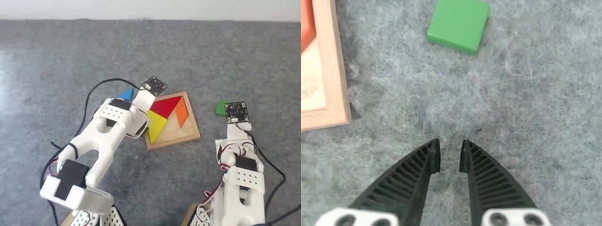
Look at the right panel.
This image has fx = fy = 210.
<question>What distance is there between the point at (543, 113) and the green square at (458, 24), in centimeters? No need to be exact. Say it as you would aloud.</question>
<answer>Nine centimetres.</answer>
<question>How far is the green square at (458, 24) from where the picture was taken, in centimeters? No need to be exact. Say it as you would aloud.</question>
<answer>Fourteen centimetres.</answer>
<question>Compared with the point at (368, 126), is the point at (488, 200) farther from the camera? Write 1 for yes and 0 for no.</question>
<answer>0</answer>
<question>The point at (323, 67) and the point at (517, 202): which is further from the camera?</question>
<answer>The point at (323, 67).</answer>
<question>Looking at this photo, what's the depth of the point at (399, 74), in centimeters? No need to be exact. Say it as you would aloud.</question>
<answer>Fourteen centimetres.</answer>
<question>how far away is the point at (543, 113) from the camera in this shot
(in centimeters) No need to be exact. Say it as you would aloud.</question>
<answer>Sixteen centimetres.</answer>
<question>Tell me the distance from the viewpoint to the point at (473, 130). (in centimeters) No need to be exact. Say it as you would aloud.</question>
<answer>Fifteen centimetres.</answer>
